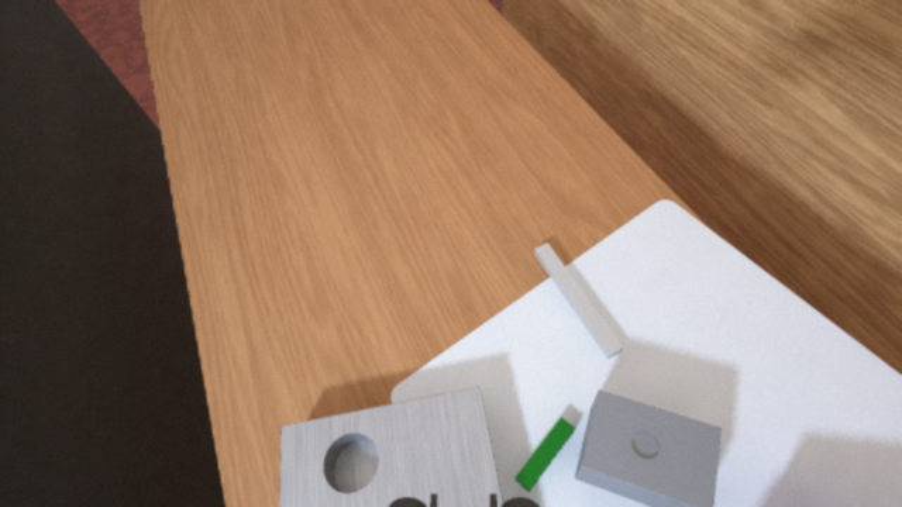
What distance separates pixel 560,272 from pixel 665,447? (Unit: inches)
8

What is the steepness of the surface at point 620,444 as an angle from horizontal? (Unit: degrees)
0

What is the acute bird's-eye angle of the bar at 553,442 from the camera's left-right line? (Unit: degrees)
48

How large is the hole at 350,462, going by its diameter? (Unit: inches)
2

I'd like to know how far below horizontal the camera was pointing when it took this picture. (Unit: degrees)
57

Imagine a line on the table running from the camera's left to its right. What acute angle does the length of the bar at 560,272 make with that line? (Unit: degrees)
65

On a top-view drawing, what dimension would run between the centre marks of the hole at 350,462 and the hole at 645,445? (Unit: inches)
9

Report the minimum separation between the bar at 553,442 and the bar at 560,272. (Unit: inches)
3

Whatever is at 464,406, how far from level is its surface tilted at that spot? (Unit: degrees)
0

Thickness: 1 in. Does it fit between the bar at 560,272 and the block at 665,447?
Yes

